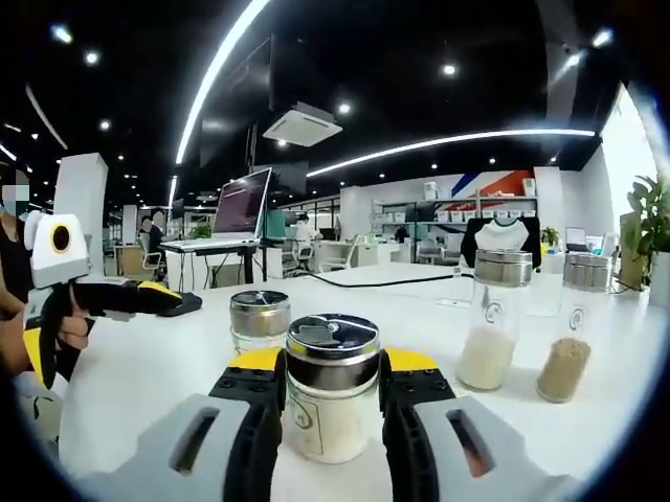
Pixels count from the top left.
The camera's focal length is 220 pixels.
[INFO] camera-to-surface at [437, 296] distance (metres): 0.46
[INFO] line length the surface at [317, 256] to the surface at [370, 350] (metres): 4.15
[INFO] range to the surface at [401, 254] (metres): 4.05
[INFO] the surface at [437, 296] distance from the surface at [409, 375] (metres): 0.44
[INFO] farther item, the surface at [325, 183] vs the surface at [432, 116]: surface at [325, 183]
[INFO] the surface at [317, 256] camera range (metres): 4.23
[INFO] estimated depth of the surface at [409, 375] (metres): 0.07
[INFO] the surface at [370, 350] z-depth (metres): 0.09
